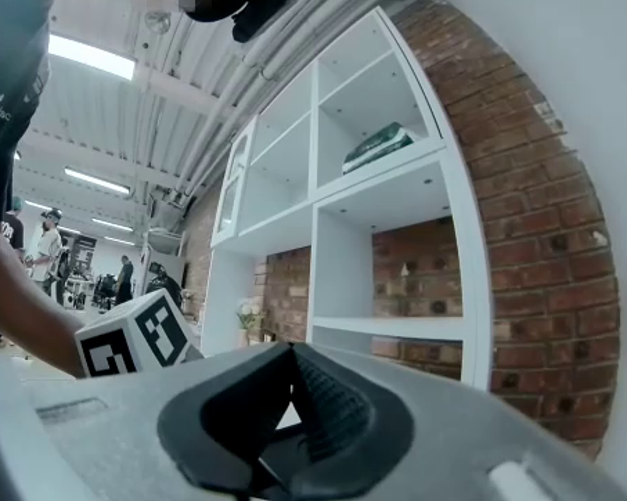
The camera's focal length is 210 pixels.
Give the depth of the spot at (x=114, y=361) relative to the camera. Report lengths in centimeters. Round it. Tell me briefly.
Estimated at 11 cm.

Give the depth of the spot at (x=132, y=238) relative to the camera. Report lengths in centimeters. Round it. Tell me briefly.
Estimated at 381 cm.

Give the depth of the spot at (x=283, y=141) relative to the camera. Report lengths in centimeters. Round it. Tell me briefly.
Estimated at 70 cm.

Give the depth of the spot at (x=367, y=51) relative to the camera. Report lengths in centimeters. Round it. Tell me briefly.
Estimated at 58 cm.

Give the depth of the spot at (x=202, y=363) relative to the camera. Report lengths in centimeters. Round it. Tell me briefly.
Estimated at 8 cm.

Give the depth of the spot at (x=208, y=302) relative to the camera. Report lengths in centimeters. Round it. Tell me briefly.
Estimated at 91 cm.

